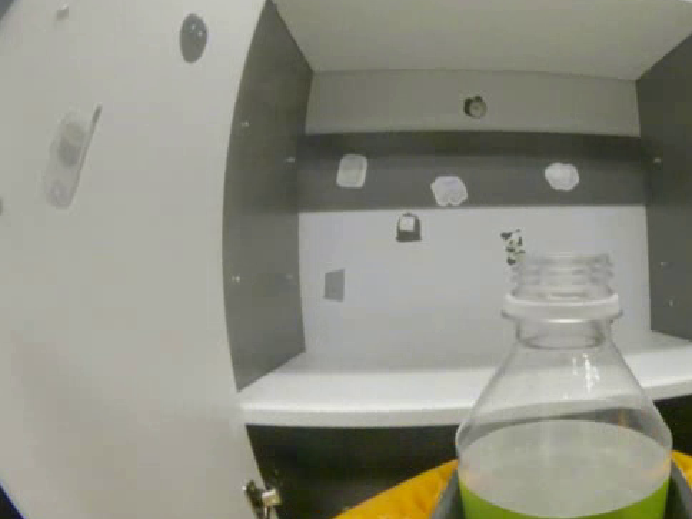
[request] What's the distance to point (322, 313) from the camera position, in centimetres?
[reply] 61.2
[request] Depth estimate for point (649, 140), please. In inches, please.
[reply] 19.8
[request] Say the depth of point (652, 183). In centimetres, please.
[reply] 50.3
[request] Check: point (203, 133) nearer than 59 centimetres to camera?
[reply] yes
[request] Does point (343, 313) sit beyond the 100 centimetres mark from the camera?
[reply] no
